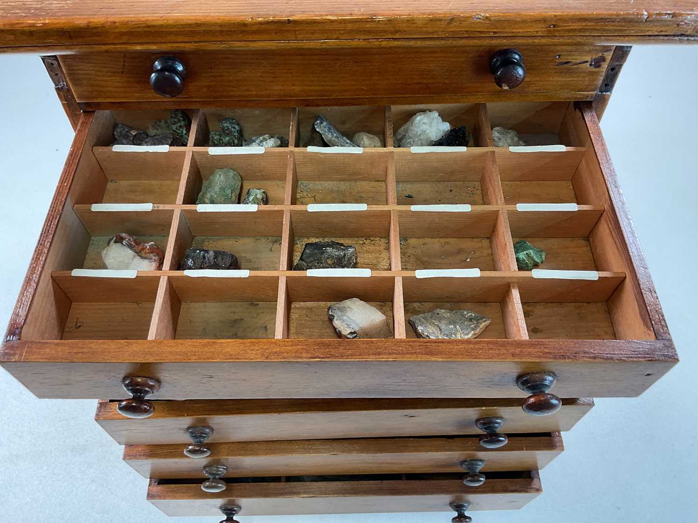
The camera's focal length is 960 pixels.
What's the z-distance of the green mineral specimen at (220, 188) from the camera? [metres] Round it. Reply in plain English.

The camera sees the green mineral specimen at (220, 188) at a depth of 0.64 metres.

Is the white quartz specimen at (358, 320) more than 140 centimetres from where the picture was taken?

no

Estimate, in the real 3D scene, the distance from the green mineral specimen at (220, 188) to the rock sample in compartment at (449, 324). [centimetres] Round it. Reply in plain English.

Going straight from the green mineral specimen at (220, 188) to the rock sample in compartment at (449, 324) covers 18 centimetres.

